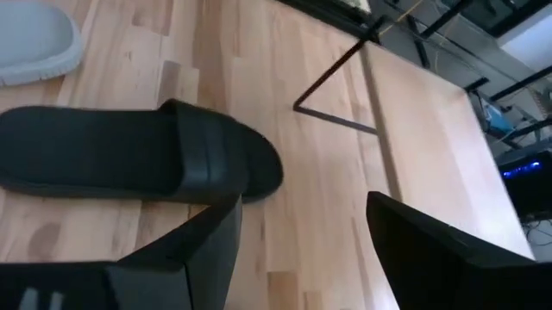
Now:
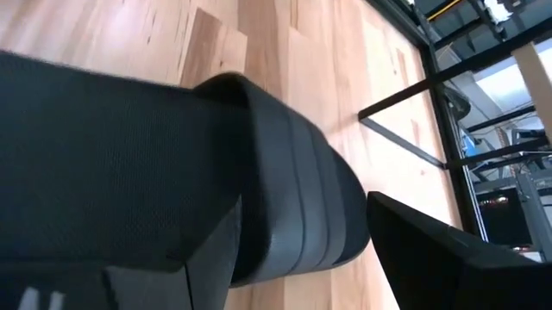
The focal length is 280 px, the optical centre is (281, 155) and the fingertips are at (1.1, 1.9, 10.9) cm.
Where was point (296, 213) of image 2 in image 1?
[203, 173]
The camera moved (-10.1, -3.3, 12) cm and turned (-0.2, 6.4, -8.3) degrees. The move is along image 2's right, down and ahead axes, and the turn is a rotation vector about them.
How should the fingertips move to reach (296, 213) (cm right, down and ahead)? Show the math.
Match in image 1: (203, 173)
Lens distortion: small
Corrected for the turn = (203, 173) rotated by (0.2, -6.4, 8.3) degrees = (166, 158)
Shift in x = 166 - 296 = -130 px
Pixels from centre = 166 - 281 = -115 px
Depth = (focal length · move right - pixels from centre · move ahead) / shift = (280 · (-10.1) - (-115) · 12) / (-130) = (-2828 - (-1380)) / (-130) = -1448 / (-130) = 11.1 cm
Right of the camera = (x - centre x) · depth / focal length = (296 - 281) · 11.1 / 280 = 0.6 cm
Down from the camera = (y - centre y) · depth / focal length = (213 - 155) · 11.1 / 280 = 2.3 cm
Offset = (right, down, depth) - fingertips = (0.6, 2.3, 11.1) - (1.1, 1.9, 10.9) = (-0.5, 0.4, 0.2) cm
Would the fingertips close on that exact spot? yes
